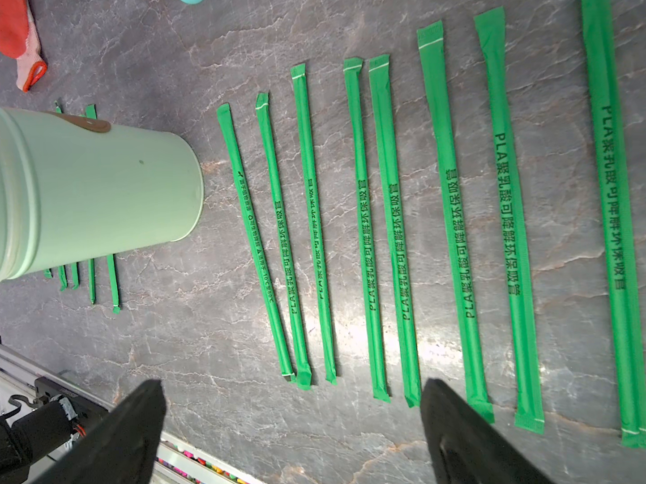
<question>Tell me whether the hand should shift up or down, as the wrist camera sees it, to point at the mint-green cup.</question>
<answer>Up.</answer>
<question>What is the lateral distance, with direction, from the gripper tips to the mint-green cup?</question>
<answer>Left 14.6 centimeters.</answer>
<question>How much approach distance remains between the fingertips and the mint-green cup?</question>
<answer>About 10.5 centimeters.</answer>
